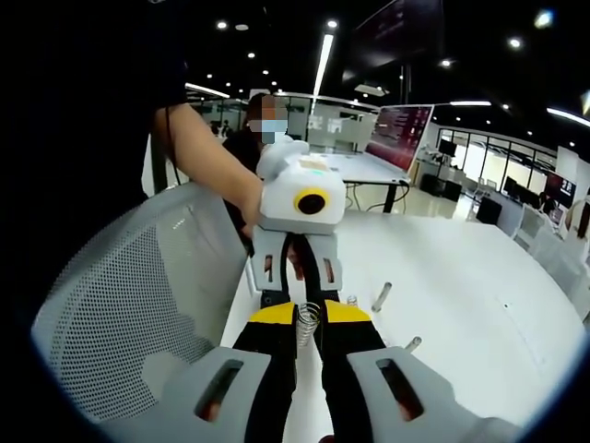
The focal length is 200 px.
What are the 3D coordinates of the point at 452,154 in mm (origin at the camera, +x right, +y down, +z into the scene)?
(3745, -1569, 3686)

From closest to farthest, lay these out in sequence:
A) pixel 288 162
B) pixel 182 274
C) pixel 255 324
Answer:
pixel 255 324 → pixel 288 162 → pixel 182 274

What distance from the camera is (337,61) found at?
323.0 centimetres

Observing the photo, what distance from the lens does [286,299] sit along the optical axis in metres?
0.148

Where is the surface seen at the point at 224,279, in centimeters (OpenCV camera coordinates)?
(-12.9, 10.2, 29.0)

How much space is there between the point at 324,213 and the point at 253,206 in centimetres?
8.6

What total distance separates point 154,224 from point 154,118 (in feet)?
0.555

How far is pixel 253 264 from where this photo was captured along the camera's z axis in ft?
0.516

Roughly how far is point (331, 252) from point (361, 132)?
574.7cm

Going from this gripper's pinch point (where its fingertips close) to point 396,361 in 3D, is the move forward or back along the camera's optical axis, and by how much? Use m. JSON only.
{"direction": "back", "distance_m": 0.076}

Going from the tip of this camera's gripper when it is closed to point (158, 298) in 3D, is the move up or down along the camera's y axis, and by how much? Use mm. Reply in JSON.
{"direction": "down", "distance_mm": 31}

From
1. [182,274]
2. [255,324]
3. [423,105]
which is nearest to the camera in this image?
[255,324]

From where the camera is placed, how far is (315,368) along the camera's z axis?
0.183 meters

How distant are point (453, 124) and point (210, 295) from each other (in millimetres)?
6944

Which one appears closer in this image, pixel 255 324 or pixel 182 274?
pixel 255 324

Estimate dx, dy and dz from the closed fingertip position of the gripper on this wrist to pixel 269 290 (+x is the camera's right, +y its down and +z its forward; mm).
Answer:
(-31, -3, 23)

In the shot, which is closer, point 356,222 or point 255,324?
point 255,324

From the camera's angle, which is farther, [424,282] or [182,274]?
[424,282]

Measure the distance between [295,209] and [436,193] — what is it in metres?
5.286

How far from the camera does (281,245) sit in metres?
0.173

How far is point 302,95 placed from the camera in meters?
4.979

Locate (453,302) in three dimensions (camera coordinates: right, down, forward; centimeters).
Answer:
(30.0, 17.1, 27.8)

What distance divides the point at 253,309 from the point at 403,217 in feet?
1.983

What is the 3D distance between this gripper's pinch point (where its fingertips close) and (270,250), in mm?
63

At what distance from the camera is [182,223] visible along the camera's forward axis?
235 millimetres

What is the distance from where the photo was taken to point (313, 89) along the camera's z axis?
4841 millimetres

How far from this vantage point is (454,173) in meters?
4.076
